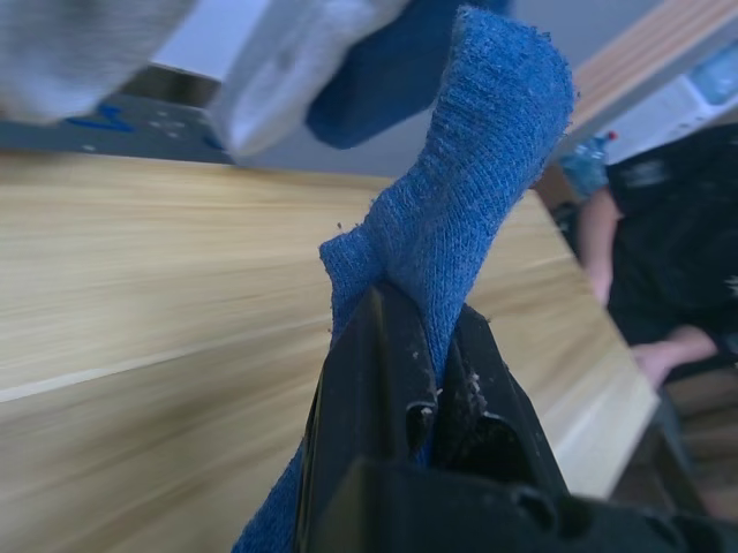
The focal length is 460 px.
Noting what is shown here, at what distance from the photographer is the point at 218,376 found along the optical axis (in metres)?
0.235

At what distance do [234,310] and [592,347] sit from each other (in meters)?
0.399

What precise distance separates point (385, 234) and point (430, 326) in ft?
0.080

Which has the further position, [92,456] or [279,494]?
[92,456]

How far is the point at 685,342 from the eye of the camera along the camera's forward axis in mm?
847

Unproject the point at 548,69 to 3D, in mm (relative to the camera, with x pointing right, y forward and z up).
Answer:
(30, 75, 34)

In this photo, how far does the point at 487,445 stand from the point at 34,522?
191mm

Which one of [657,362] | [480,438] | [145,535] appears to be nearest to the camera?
[480,438]

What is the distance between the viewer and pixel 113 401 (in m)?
0.205

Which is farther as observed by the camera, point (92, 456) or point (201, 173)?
point (201, 173)

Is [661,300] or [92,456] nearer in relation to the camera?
[92,456]

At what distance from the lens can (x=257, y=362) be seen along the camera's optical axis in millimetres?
249

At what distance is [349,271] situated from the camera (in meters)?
0.099

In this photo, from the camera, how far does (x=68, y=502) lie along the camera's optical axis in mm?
176

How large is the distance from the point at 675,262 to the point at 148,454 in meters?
0.962

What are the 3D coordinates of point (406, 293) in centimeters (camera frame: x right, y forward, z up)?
(0.7, 7.8, -0.3)

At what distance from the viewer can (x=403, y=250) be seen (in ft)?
0.275

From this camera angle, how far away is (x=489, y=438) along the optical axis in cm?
6.1

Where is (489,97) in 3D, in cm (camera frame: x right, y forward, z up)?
(2.0, 7.3, 2.9)

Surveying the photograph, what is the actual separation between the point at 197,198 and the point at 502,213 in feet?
0.856

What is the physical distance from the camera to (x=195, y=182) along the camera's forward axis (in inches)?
11.98

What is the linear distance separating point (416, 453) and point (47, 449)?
190 mm

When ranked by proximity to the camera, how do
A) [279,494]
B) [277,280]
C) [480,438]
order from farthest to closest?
1. [277,280]
2. [279,494]
3. [480,438]
